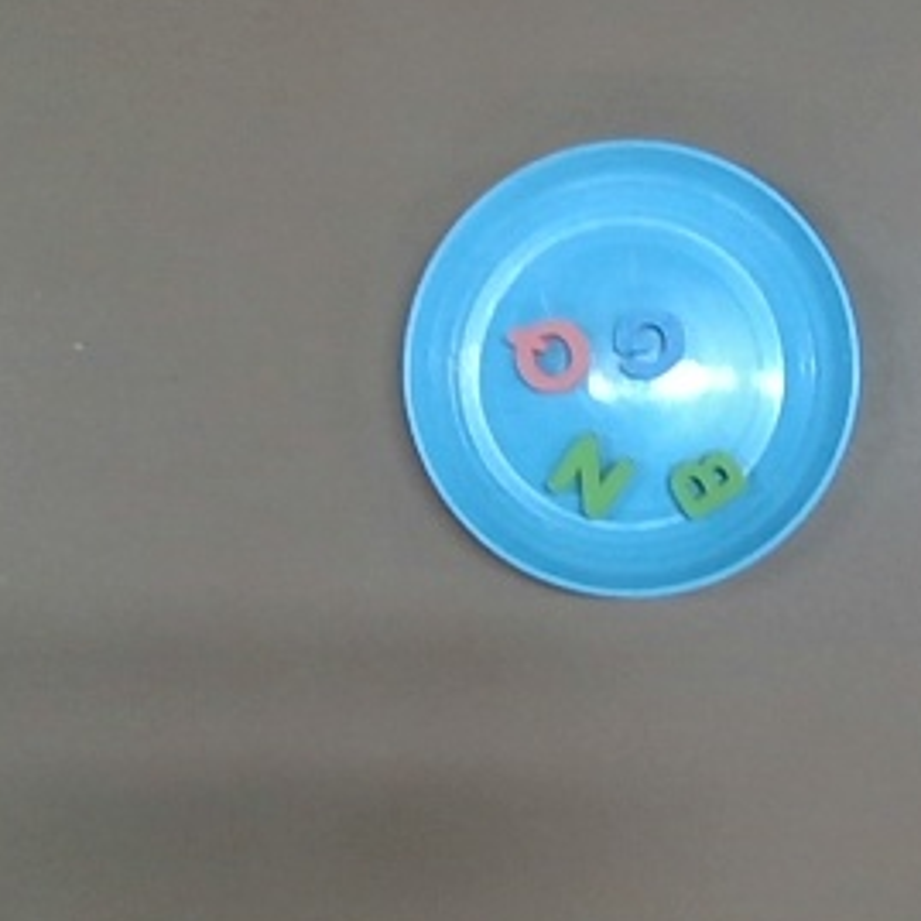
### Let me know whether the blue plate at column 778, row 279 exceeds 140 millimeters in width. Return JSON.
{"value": true}

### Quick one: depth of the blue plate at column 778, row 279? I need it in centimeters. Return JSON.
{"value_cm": 58.5}

